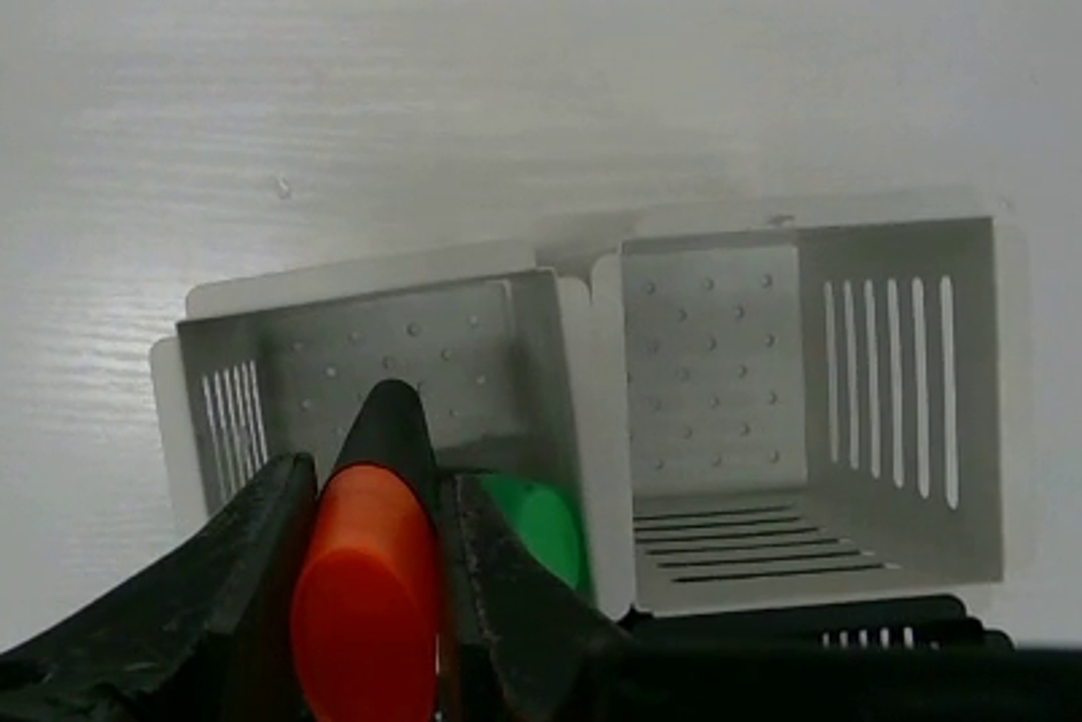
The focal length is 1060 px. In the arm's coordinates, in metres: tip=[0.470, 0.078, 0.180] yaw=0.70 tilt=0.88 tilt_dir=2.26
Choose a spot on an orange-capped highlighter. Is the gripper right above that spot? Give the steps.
Orange-capped highlighter: at (367, 604)
Spot straight below the gripper: (374, 488)
Gap right in the picture ≈ 0.001 m
Gap up in the picture ≈ -0.008 m
Picture right, in the arm's axes = (cos(yaw), sin(yaw)) = (cos(0.70), sin(0.70)) = (0.765, 0.644)
Picture up, in the arm's axes = (-sin(yaw), cos(yaw)) = (-0.644, 0.765)
Move = gap right × picture right + gap up × picture up = 0.001 × (0.765, 0.644) + (-0.008) × (-0.644, 0.765) = (0.006, -0.005) m
Goal = tip + move = (0.470, 0.078) + (0.006, -0.005) = (0.476, 0.073) m
Distance to move = √(0.006² + (-0.005)²) = 0.008 m
Lined up (within 0.02 m)? 0.008 < 0.02, so yes
